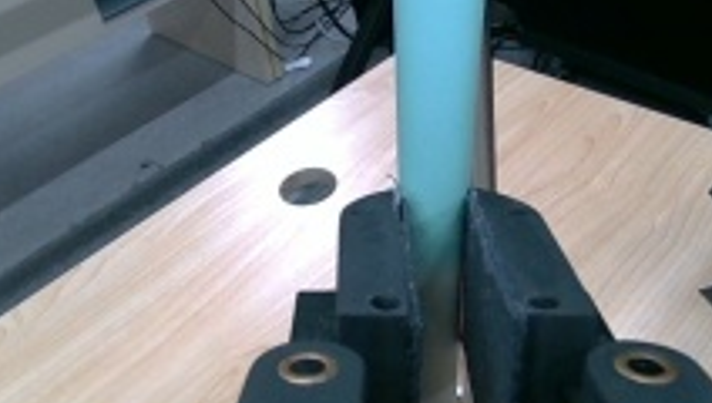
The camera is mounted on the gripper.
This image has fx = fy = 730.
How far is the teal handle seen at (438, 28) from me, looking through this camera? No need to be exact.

8 cm

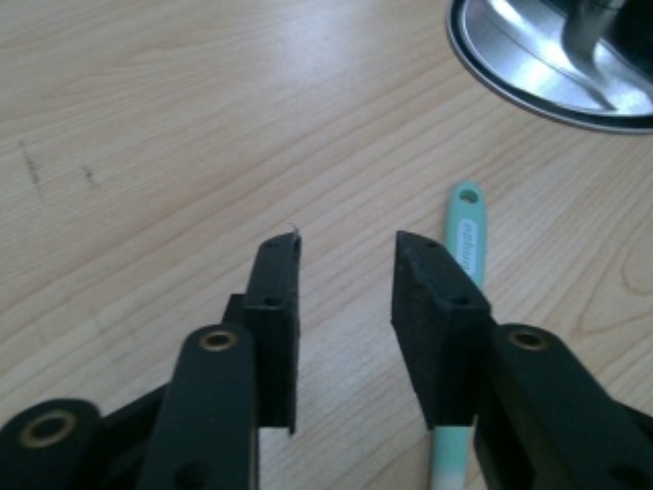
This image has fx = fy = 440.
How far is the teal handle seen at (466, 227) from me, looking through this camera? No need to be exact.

17 cm

